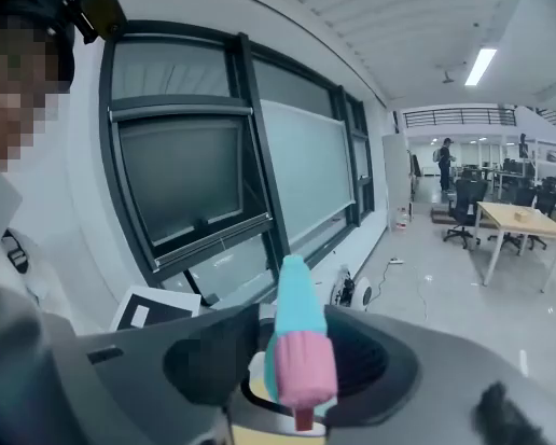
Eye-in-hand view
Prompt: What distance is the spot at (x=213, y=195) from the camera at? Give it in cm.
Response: 118.9 cm

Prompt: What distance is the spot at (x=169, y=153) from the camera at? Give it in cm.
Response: 88.1 cm

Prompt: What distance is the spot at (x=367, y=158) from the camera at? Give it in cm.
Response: 287.3 cm

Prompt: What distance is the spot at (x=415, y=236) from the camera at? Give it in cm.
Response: 243.2 cm

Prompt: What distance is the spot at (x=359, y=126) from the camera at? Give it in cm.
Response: 263.8 cm

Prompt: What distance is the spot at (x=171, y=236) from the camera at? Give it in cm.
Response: 103.5 cm

